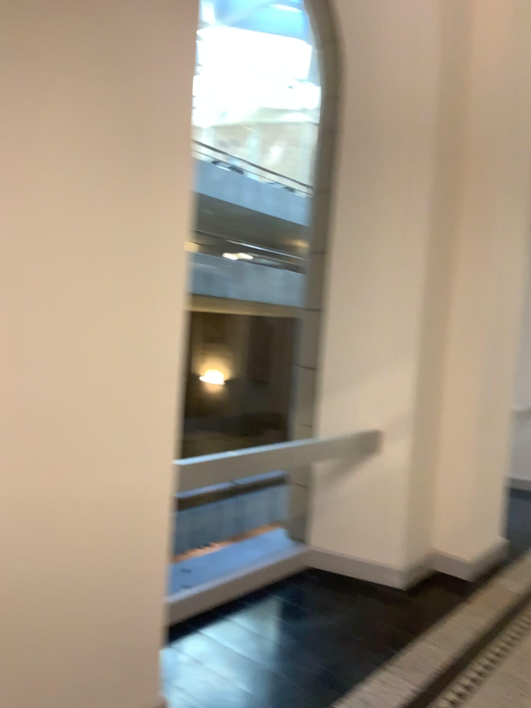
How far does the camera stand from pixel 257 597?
3369 mm

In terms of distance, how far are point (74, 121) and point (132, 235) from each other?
1.27 feet

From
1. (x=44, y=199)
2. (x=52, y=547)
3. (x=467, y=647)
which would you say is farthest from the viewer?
(x=467, y=647)

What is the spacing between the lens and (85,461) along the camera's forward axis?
1921 mm

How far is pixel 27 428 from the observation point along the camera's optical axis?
1758 millimetres

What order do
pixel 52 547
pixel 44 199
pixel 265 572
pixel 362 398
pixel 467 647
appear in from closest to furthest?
1. pixel 44 199
2. pixel 52 547
3. pixel 467 647
4. pixel 265 572
5. pixel 362 398

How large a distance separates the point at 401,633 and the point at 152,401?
1.96 meters

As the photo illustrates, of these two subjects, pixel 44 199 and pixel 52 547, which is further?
pixel 52 547

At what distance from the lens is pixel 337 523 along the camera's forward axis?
3.89 m

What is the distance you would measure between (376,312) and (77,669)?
8.56 ft

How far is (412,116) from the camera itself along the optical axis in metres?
3.68

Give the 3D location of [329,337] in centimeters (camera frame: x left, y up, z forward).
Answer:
(-41, 10, 391)

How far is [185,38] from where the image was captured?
2.08m

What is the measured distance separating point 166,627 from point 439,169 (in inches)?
121

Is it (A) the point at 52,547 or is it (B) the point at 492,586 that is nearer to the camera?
(A) the point at 52,547

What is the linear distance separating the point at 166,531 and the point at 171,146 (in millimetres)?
1393

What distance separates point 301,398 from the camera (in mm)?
4062

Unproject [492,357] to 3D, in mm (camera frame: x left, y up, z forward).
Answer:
(-1490, -32, 3908)

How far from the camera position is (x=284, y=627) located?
10.0 ft

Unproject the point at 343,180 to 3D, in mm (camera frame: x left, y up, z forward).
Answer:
(-498, 1124, 3865)

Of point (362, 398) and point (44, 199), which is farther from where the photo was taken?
point (362, 398)

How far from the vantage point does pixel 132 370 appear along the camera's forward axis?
2.03 metres

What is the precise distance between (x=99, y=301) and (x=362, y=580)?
266cm
